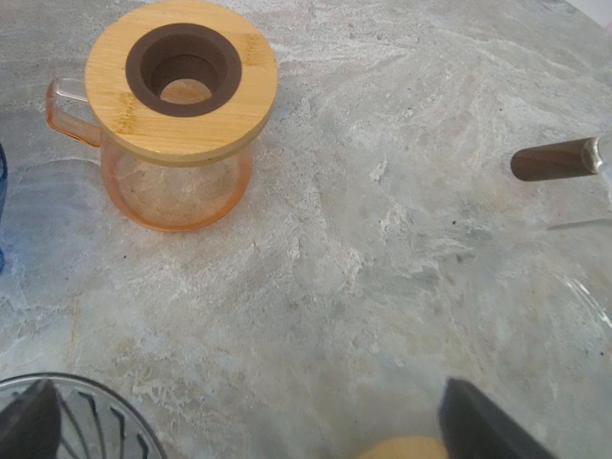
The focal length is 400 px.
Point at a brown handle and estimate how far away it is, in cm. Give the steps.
Position in the image: (561, 160)
Edge pixels: (510, 166), (592, 156)
Size in the image = √((592 − 510)² + (166 − 156)²) = 83 px
Actual size ≈ 5.4 cm
Distance from the camera = focal length × actual size / size in the image = 400 × 5.4 / 83 = 26.0 cm
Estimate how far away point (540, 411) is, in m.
0.240
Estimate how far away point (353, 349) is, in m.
0.248
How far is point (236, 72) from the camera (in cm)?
21.3
